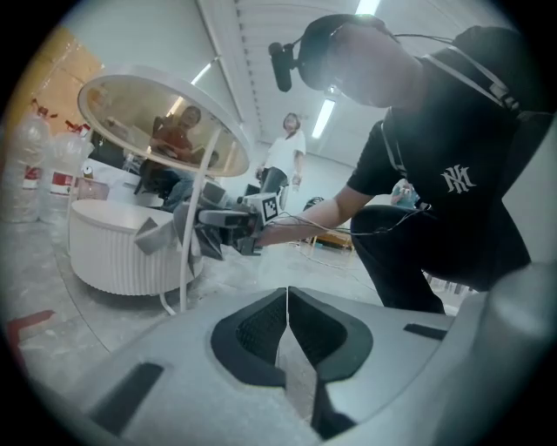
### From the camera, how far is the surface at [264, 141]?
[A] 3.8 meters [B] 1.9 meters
A

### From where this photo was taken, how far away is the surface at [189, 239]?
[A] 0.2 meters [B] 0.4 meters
A

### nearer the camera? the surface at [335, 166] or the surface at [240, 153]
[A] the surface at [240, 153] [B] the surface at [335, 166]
A

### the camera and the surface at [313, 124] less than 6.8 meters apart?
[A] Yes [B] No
A

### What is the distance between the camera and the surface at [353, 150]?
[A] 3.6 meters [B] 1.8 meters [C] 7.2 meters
A

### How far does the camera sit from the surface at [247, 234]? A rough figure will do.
0.3 meters

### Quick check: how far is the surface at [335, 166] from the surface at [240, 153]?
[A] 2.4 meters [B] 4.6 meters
B

